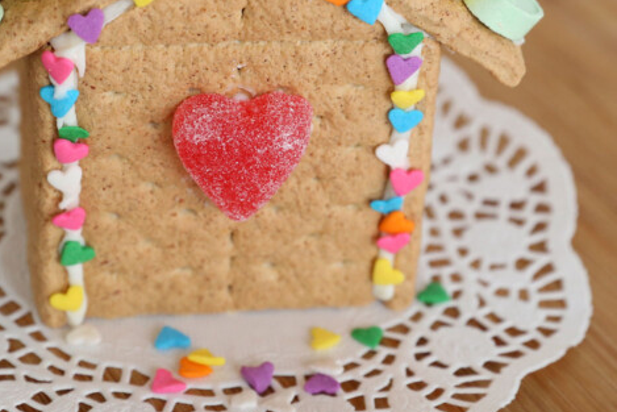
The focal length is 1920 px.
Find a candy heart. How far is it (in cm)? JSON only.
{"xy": [241, 146], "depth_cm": 33.4}
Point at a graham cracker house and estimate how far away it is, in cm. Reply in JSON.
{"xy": [229, 33], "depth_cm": 32.7}
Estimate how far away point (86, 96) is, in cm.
33.2
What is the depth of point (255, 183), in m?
0.338
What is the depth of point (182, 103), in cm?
33.4
